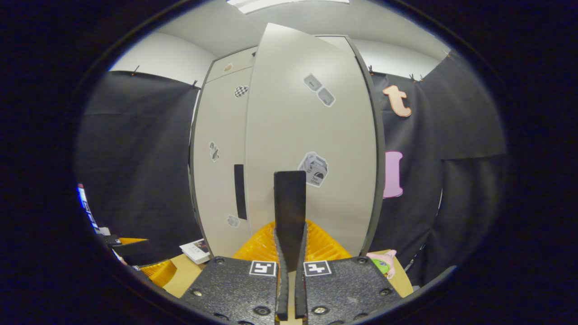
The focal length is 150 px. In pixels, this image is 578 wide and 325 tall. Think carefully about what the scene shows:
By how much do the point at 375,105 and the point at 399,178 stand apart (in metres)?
0.69

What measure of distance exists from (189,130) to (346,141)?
1.14 metres

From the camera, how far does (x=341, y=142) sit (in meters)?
0.22

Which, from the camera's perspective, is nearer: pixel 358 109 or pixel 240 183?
pixel 358 109

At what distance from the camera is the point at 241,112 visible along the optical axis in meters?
0.34

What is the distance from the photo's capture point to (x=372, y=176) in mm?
227

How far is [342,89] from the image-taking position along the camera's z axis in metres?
0.23

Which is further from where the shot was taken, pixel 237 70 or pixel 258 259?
pixel 237 70

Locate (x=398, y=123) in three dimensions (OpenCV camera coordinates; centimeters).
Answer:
(68.3, -30.6, 68.4)

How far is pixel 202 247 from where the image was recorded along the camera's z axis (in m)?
0.57

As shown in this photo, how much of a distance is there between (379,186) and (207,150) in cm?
44.2

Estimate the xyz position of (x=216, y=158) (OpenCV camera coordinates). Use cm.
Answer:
(-20.3, -2.3, 36.1)

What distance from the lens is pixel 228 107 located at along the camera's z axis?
35.0cm

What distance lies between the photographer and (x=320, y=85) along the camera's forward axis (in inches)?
8.78

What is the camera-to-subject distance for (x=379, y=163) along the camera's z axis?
0.24 metres

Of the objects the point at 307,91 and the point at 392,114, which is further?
the point at 392,114

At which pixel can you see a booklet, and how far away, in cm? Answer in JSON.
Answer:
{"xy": [195, 249], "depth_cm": 52.9}

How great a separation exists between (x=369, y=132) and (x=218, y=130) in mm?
368
